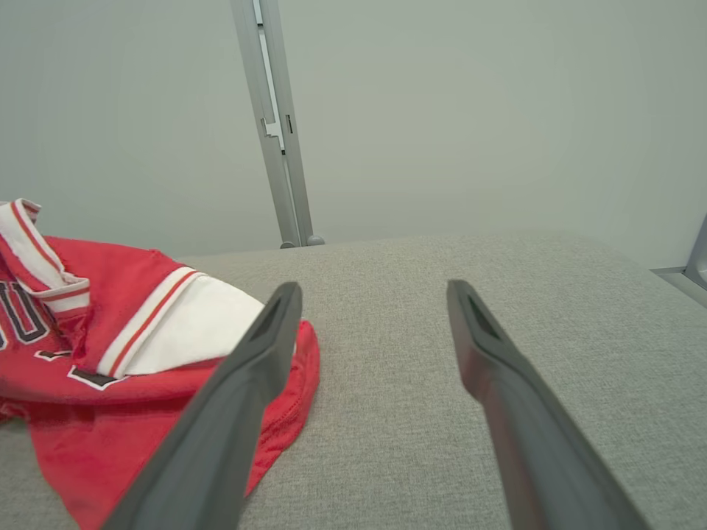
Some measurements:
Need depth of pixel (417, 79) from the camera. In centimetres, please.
68.9 centimetres
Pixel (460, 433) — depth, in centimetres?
22.6 centimetres
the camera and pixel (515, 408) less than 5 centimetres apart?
Nope
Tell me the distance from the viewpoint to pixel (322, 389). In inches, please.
10.3 inches
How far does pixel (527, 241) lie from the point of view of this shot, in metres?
0.464 metres
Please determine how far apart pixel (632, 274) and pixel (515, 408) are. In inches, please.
16.4 inches
